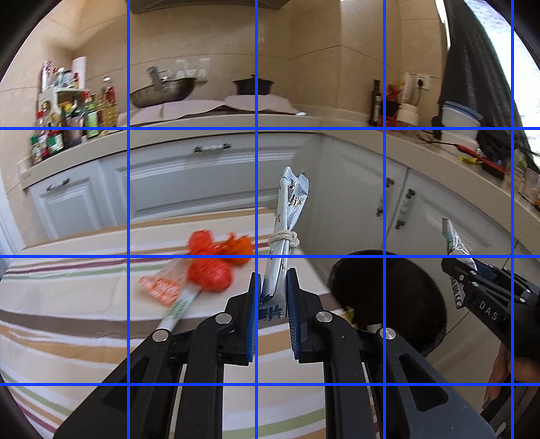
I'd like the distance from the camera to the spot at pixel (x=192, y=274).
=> I'd estimate 24.7 cm.
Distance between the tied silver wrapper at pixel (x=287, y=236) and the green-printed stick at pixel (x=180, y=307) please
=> I get 16.9 cm.
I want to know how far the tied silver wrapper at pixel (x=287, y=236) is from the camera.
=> Around 13.2 cm.
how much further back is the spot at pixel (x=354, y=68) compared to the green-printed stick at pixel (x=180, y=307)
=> Approximately 45.1 cm.
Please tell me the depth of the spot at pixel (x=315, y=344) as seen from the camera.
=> Its depth is about 6.6 cm.
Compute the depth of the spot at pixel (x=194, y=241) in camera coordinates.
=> That's 25.9 cm.
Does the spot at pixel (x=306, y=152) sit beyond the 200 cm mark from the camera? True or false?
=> False.
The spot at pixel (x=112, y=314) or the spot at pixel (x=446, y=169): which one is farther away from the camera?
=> The spot at pixel (x=446, y=169), I'd say.
